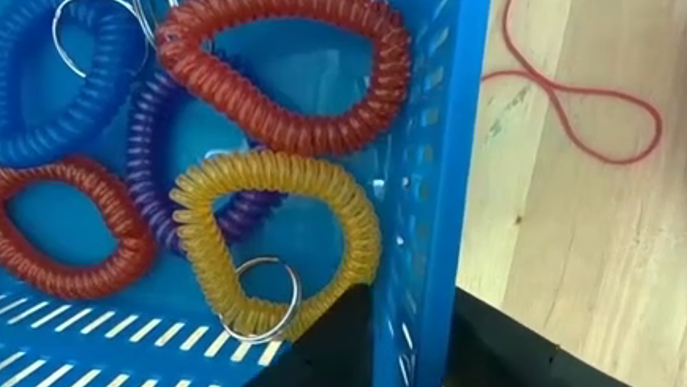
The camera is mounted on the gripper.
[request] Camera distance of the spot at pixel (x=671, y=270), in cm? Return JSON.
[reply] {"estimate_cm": 25.0}
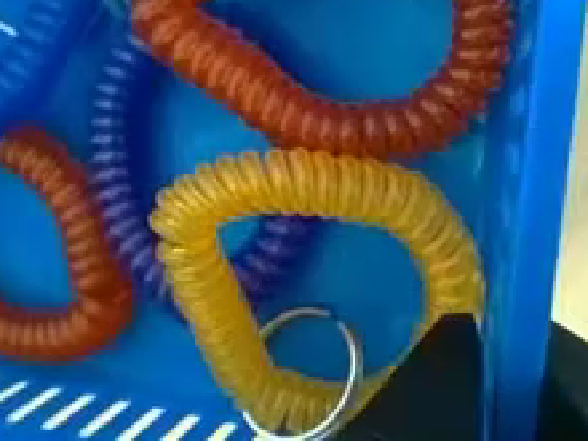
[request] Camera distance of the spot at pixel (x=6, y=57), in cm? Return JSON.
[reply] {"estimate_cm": 21.9}
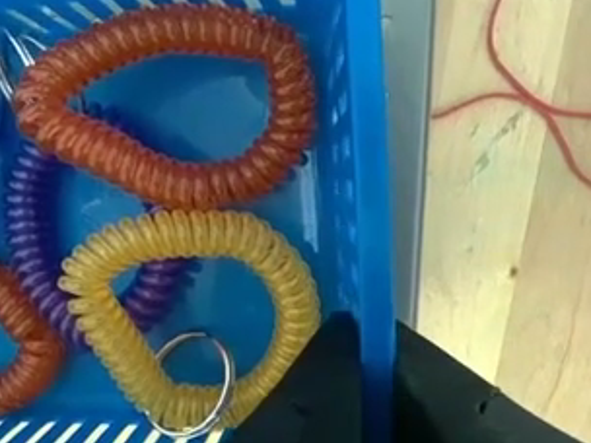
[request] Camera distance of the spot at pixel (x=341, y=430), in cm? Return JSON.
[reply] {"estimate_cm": 6.5}
